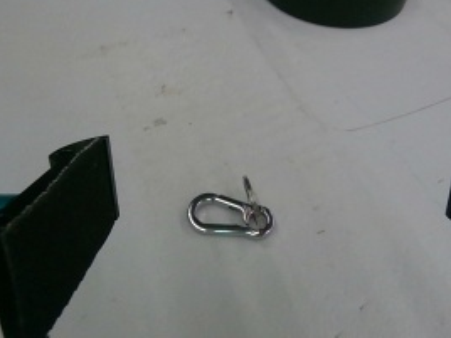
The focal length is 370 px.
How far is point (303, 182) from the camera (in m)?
0.224
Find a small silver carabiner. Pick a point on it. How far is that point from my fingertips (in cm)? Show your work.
Where the fingertips would meet: at (270, 157), depth ≈ 11.2 cm
Small silver carabiner: at (258, 219), depth ≈ 20.6 cm
Ahead = object depth − fingertip depth = 20.6 − 11.2 = 9.4 cm
Right of the fingertips ≈ 0.0 cm
Down from the fingertips ≈ 4.1 cm
Distance = √(ahead² + right² + down²) = √(9.4² + 0.0² + 4.1²) = 10.3 cm
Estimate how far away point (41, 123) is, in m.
0.247
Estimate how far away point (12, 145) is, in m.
0.235
